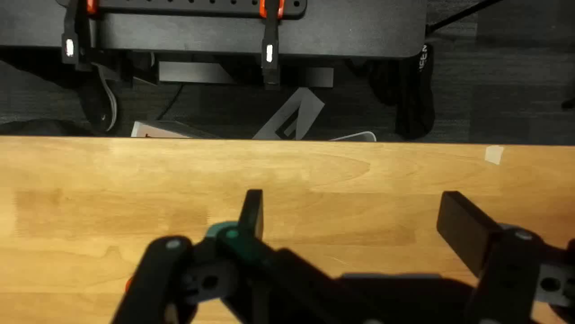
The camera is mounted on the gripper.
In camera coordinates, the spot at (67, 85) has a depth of 1101 mm.
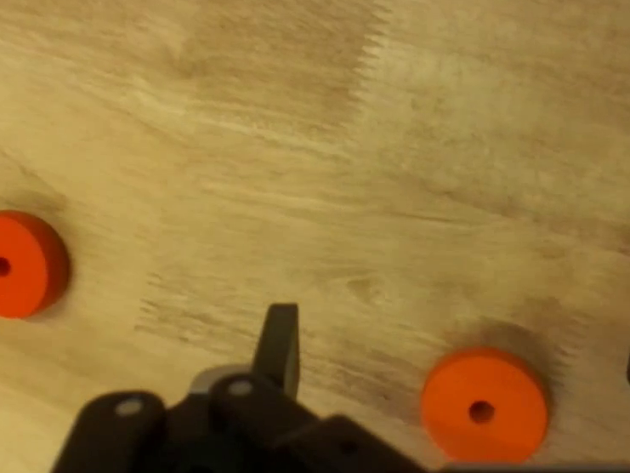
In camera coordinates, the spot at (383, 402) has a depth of 194 mm.
